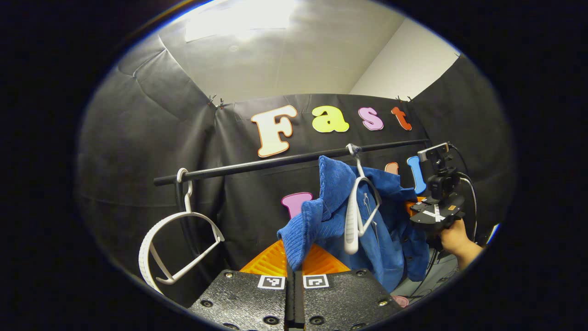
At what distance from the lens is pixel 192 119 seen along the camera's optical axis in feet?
1.74

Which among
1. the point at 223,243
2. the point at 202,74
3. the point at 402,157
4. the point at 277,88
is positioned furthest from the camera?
the point at 277,88

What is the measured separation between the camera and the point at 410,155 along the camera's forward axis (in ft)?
2.49

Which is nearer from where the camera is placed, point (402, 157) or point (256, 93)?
point (402, 157)

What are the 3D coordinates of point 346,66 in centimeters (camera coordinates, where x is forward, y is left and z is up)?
(146.0, -73.0, 158.8)

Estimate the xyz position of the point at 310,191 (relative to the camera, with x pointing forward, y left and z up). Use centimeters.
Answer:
(66.5, -7.9, -12.5)

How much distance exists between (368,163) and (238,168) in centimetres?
69.2

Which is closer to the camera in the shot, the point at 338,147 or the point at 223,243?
the point at 223,243

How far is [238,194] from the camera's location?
63.4cm

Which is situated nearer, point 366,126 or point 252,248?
point 252,248

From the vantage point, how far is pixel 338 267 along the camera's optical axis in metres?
0.08

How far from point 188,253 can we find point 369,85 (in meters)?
2.54

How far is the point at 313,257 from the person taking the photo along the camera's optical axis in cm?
9.4

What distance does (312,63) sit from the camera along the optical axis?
4.581 feet

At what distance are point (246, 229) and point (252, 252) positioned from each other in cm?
12.8

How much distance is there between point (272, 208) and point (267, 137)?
0.41 metres

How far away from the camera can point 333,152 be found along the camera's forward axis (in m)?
0.29

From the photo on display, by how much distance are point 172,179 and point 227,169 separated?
108 millimetres

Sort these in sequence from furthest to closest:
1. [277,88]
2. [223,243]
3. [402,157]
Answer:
[277,88], [402,157], [223,243]

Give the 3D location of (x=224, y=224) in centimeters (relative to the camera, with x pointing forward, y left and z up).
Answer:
(57.1, 31.0, -29.2)

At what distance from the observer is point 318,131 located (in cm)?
77.6

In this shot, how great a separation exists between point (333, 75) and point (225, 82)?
4.875ft

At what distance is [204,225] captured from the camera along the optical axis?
1.416ft
